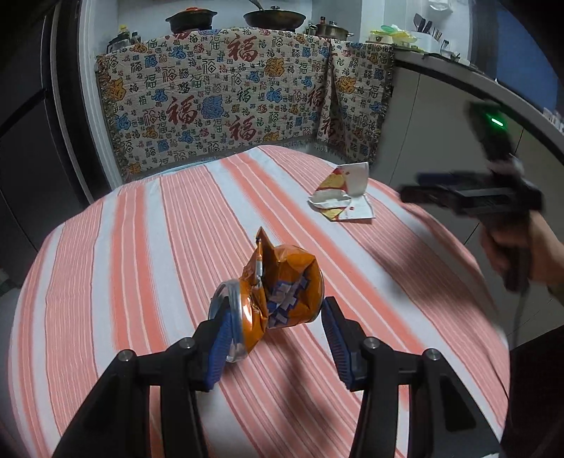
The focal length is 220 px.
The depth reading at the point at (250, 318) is ten centimetres.
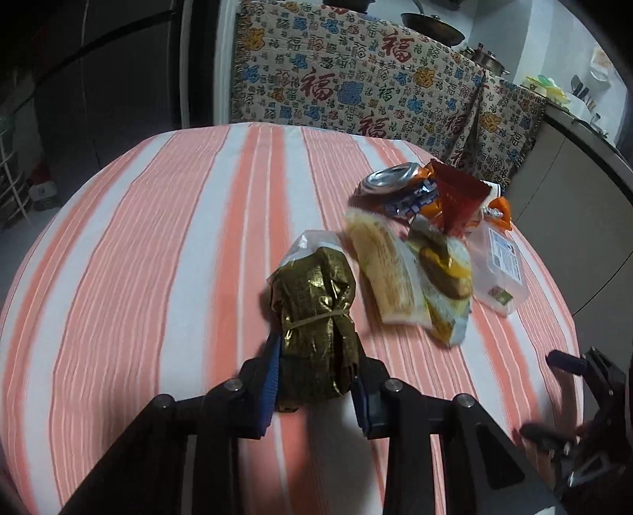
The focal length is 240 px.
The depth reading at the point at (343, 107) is seventy-two centimetres.
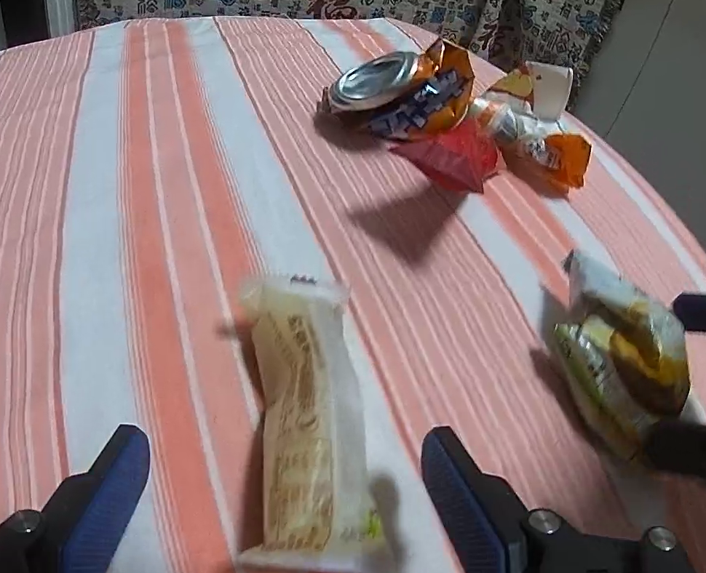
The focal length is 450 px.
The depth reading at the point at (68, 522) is six centimetres.
